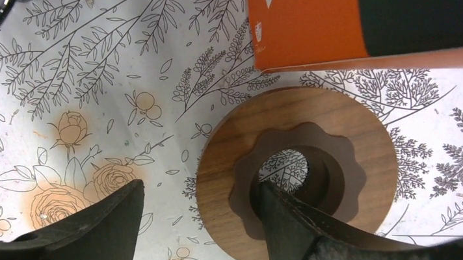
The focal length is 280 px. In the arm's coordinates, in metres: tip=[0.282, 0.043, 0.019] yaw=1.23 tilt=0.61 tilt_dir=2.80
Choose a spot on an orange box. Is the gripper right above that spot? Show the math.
Orange box: pixel (314, 26)
Spot straight below the gripper: (200, 187)
Gap right in the image ~ 0.033 m
Gap up in the image ~ 0.070 m
Image right, in the arm's axes = (cos(yaw), sin(yaw)) = (cos(1.23), sin(1.23)) = (0.334, 0.942)
Image up, in the arm's axes = (-sin(yaw), cos(yaw)) = (-0.942, 0.334)
Move = gap right * image right + gap up * image up = 0.033 * (0.334, 0.942) + 0.070 * (-0.942, 0.334) = (-0.055, 0.054) m
New position = tip + move = (0.282, 0.043) + (-0.055, 0.054) = (0.227, 0.097) m
Length of the move = sqrt((-0.055)**2 + 0.054**2) = 0.077 m
Lined up (within 0.02 m)? 0.077 >= 0.02, so no
